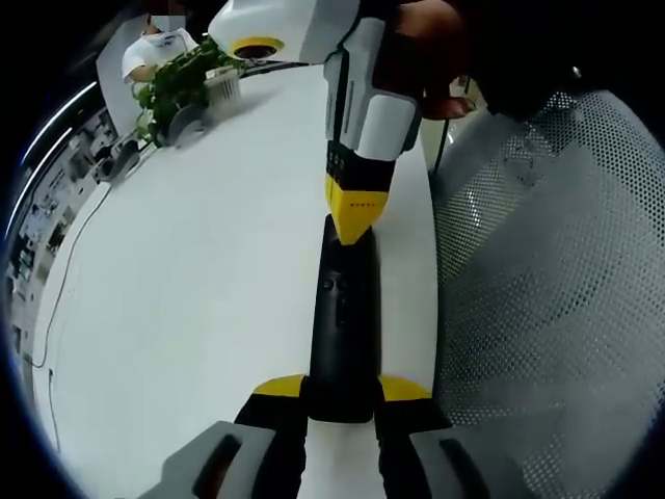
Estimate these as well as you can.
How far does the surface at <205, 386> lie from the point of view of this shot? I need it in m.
The surface at <205, 386> sits 0.117m from the camera.
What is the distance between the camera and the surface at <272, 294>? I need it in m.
Seen from the camera, the surface at <272, 294> lies at a depth of 0.154m.
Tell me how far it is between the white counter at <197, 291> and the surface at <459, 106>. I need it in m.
The Euclidean distance from the white counter at <197, 291> to the surface at <459, 106> measures 0.231m.
